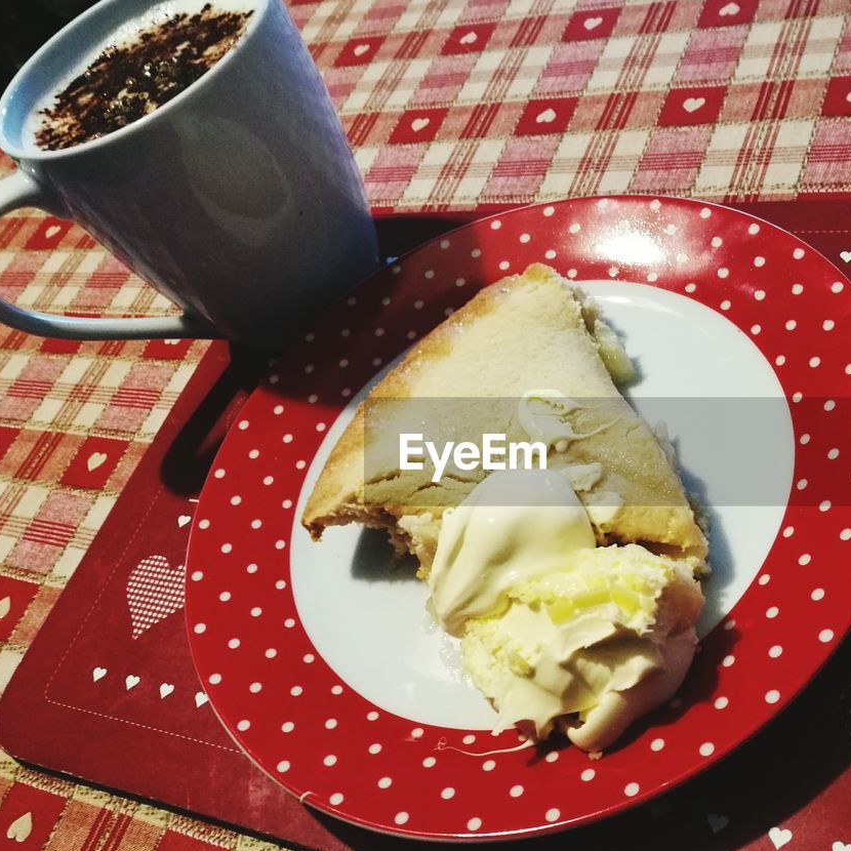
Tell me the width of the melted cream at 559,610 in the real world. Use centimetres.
Close to 6.7 centimetres.
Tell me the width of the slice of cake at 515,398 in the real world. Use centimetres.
Close to 8.6 centimetres.
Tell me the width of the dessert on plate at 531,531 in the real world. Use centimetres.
Close to 11.3 centimetres.
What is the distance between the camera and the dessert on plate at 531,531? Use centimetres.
About 32.1 centimetres from the camera.
